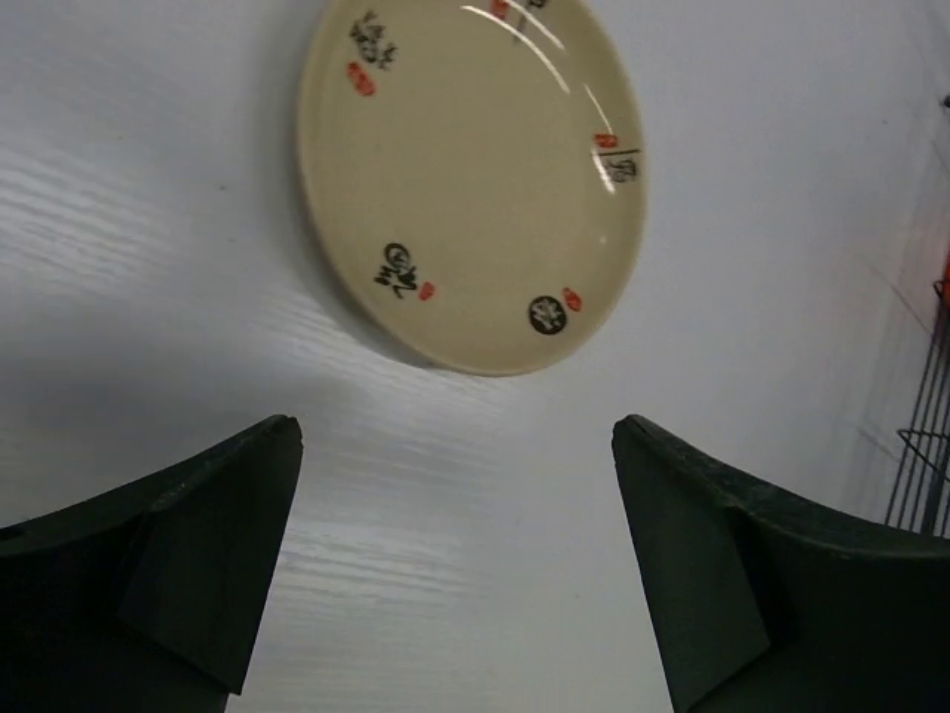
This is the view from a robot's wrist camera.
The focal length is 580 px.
Distance from the claw tips to the beige plate located at x=469, y=144 is estimated at 115 mm.
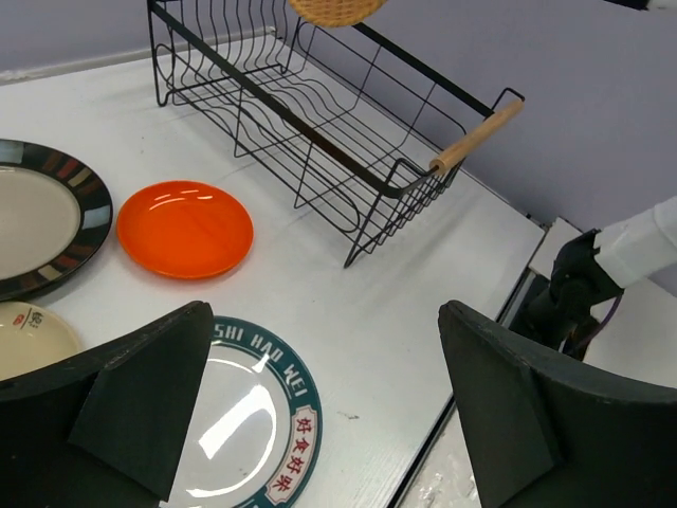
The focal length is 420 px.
Distance from the claw tips to the small beige plate located at x=36, y=339 is estimated at 345 mm.
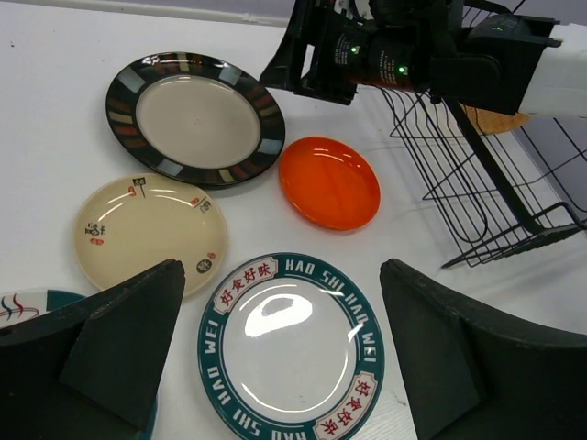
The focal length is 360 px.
Distance from the claw tips to the beige plate located at x=143, y=220 is estimated at 285 mm.
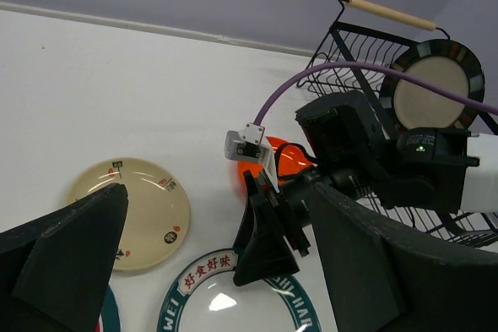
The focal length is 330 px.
Distance from the claw tips to the dish rack located at x=459, y=229 is estimated at 392 mm.
